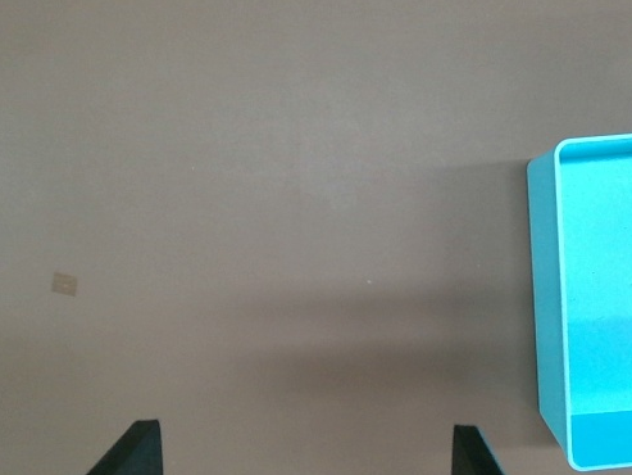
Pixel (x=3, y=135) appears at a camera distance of 0.586 m.
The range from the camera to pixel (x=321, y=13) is 0.552 m.
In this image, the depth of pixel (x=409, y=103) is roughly 0.550 m.
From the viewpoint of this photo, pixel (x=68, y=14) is 0.572 m away.
